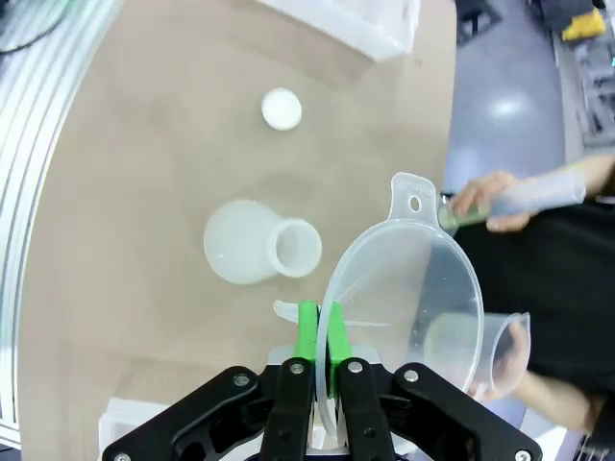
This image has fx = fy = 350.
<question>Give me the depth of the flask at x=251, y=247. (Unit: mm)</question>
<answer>approx. 437 millimetres</answer>
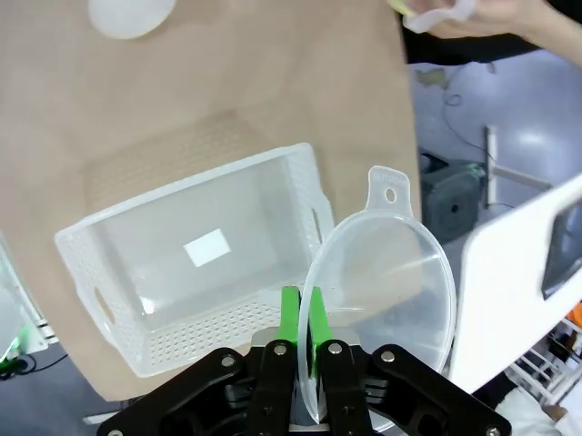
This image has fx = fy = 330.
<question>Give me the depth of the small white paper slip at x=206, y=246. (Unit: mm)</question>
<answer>approx. 411 millimetres</answer>
